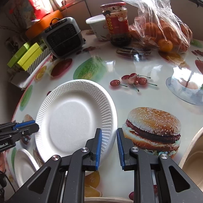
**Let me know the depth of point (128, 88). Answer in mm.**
166 mm

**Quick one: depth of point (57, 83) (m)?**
0.240 m

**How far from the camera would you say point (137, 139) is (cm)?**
12.1 cm

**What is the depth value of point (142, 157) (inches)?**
2.5 in

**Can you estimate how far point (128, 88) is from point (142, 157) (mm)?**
125 mm

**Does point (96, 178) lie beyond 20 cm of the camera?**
no

